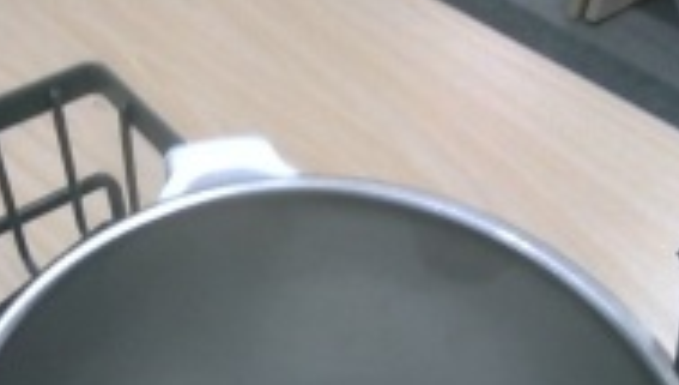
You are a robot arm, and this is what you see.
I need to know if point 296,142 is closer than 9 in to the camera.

No

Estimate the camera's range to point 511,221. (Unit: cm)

33.4 cm

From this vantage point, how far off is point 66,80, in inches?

8.2 in

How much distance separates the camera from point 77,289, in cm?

8.8 cm

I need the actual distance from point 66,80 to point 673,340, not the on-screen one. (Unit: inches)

8.9 in

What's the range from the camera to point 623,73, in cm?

163.0 cm

